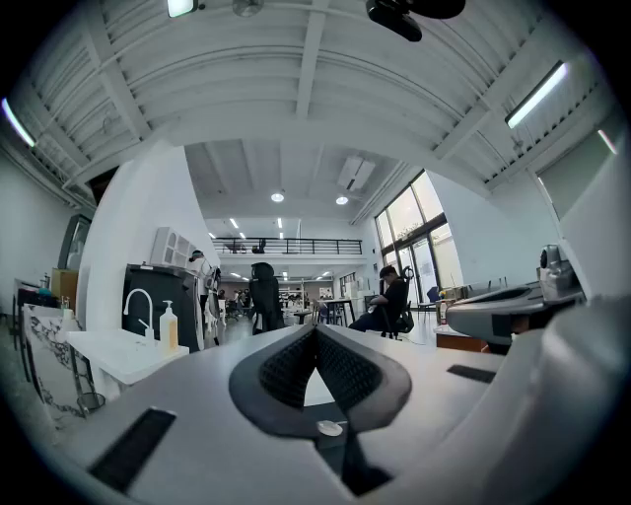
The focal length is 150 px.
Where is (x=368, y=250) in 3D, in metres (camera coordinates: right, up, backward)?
(2.633, 0.134, -6.995)

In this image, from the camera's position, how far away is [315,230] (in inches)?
292.21

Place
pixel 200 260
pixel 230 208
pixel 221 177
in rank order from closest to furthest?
pixel 200 260
pixel 221 177
pixel 230 208

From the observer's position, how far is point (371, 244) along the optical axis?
22.273 feet

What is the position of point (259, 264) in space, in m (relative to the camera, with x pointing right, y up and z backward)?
(-0.543, -0.121, -1.441)

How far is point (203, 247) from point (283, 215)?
416.8cm

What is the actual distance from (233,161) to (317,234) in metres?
4.932

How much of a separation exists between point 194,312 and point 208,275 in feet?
2.952

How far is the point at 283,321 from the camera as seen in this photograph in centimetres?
135.8

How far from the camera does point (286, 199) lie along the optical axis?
679.1 centimetres

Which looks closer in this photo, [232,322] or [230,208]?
[232,322]

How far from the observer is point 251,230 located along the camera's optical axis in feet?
22.832

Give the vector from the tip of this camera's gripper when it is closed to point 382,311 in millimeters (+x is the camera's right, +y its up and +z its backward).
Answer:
(799, -641, -1505)

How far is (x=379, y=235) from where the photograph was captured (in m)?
6.561

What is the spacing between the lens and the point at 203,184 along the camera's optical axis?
17.270 ft

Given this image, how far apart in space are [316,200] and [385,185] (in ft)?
10.863

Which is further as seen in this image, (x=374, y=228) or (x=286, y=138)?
(x=374, y=228)

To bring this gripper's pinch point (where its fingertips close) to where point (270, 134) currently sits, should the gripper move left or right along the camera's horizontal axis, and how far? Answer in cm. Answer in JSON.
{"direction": "left", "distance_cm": 42.5}

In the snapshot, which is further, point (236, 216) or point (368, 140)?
point (236, 216)

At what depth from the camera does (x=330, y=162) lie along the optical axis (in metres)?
5.251

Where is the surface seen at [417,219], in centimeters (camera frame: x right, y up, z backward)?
(352.0, 113.6, -442.1)

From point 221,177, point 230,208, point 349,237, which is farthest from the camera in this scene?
point 349,237

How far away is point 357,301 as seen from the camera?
268.32 inches

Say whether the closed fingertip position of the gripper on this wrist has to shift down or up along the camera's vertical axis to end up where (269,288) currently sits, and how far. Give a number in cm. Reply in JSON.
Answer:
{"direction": "down", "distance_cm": 28.2}

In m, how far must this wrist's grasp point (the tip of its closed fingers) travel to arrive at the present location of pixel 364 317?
1.993

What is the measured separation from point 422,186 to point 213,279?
6108mm

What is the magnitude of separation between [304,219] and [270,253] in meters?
2.418
